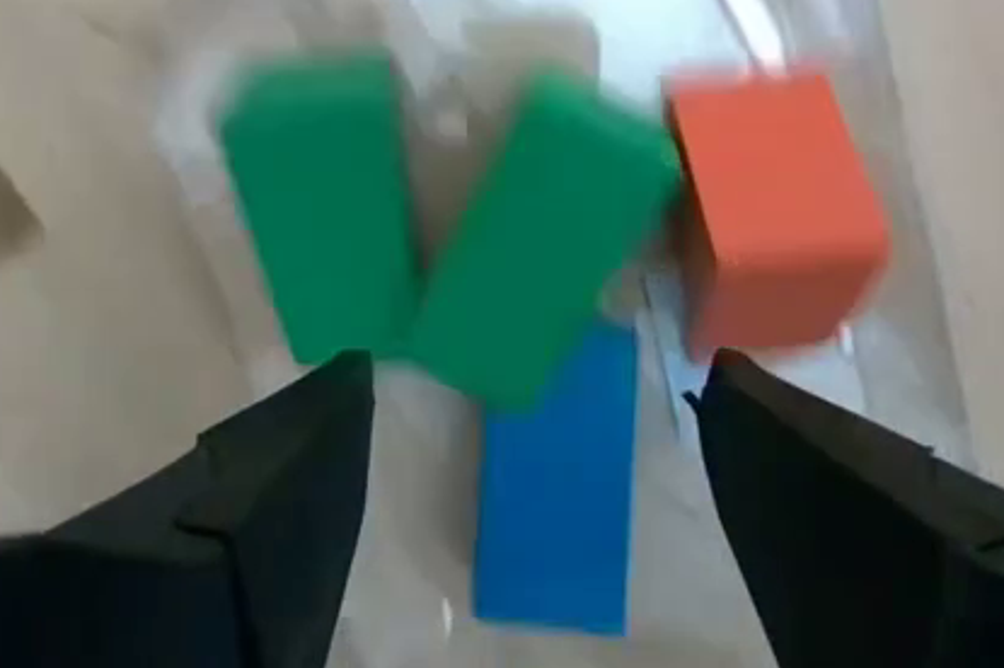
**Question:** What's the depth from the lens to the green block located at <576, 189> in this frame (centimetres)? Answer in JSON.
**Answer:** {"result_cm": 13}

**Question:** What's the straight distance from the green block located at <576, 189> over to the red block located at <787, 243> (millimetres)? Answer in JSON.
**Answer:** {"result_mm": 35}

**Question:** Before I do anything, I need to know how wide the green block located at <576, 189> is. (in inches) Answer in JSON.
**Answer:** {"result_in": 1}

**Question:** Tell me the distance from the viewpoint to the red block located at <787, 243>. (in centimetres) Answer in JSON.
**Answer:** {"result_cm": 13}

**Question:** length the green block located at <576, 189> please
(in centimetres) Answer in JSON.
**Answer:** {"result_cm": 6}

